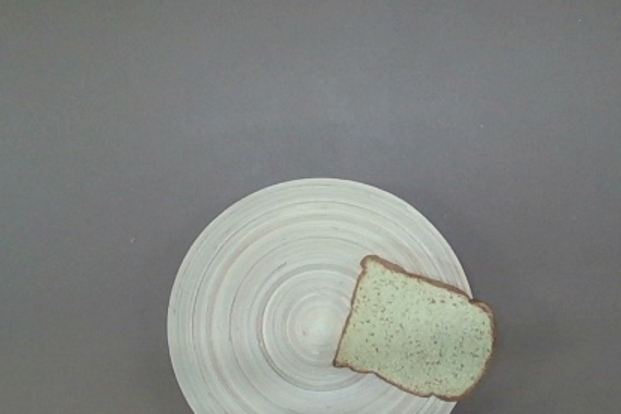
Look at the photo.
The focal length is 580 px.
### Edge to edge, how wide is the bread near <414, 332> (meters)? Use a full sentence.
The breadth of the bread near <414, 332> is about 0.139 m.

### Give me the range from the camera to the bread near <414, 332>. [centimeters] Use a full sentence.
In this image, the depth of the bread near <414, 332> is roughly 55.4 cm.

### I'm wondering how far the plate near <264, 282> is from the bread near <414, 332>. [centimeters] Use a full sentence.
The bread near <414, 332> and the plate near <264, 282> sit about 15.8 cm from each other.

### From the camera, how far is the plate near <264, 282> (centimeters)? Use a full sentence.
Relative to the camera, the plate near <264, 282> sits at a depth of 58.8 cm.

